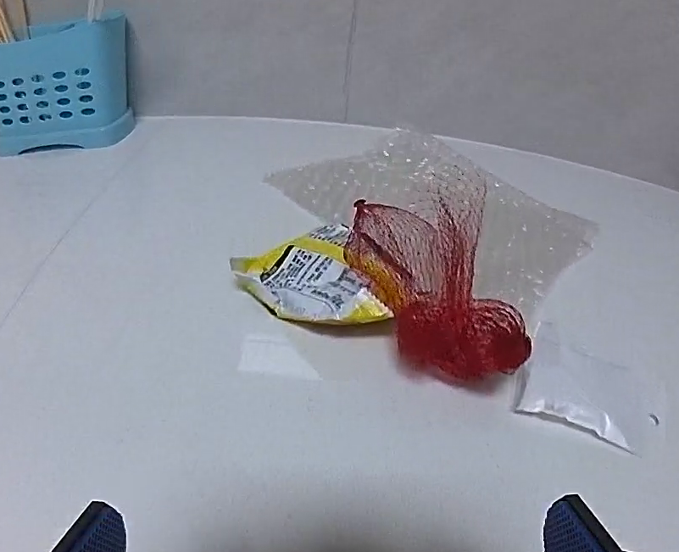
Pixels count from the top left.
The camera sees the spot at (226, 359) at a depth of 26.7 cm.
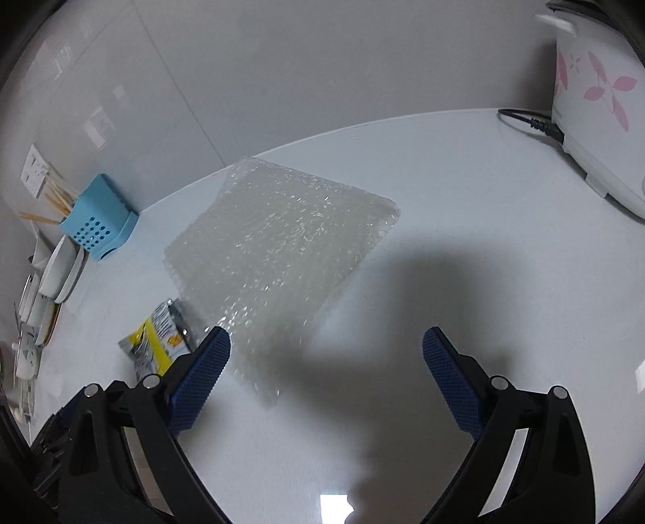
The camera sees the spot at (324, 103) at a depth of 27.7 cm.
